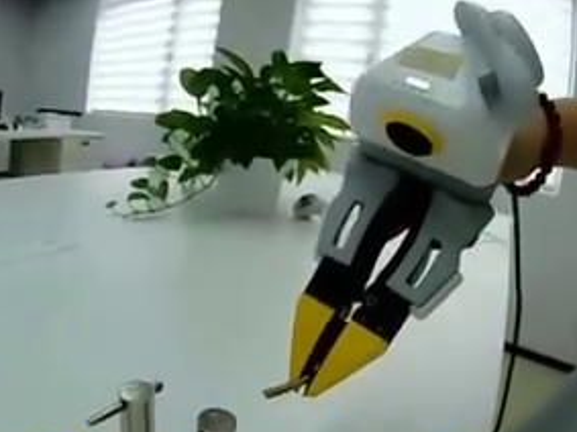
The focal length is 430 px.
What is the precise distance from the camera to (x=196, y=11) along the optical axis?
10.481 feet

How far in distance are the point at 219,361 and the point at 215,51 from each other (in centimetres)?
308.8

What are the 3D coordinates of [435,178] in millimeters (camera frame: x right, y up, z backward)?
(72, 19, -202)

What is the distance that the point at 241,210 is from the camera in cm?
94.6

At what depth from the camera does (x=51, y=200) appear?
831mm

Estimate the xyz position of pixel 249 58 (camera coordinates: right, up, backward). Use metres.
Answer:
(-0.252, 1.116, -2.884)

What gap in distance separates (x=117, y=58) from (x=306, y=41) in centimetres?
208.1

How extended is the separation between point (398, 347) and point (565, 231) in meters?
2.058

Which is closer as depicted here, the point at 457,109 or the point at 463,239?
the point at 457,109

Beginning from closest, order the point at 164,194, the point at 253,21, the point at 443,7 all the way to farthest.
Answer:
the point at 164,194 < the point at 443,7 < the point at 253,21

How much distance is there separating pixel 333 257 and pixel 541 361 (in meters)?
2.448

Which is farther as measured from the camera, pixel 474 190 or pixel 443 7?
pixel 443 7

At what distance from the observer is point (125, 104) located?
3710 millimetres

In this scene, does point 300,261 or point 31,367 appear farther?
point 300,261

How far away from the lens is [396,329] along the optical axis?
0.651ft

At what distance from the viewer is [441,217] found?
8.00 inches

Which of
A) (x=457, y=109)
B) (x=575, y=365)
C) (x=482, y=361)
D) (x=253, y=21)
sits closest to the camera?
(x=457, y=109)

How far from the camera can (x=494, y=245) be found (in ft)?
3.507

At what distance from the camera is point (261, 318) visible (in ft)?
1.467

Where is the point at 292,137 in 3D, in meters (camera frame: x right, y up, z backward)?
(0.010, 0.162, -0.880)

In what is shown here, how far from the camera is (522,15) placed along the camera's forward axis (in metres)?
1.972

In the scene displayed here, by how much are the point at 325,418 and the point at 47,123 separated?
3.843 m

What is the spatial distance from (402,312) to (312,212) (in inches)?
30.58
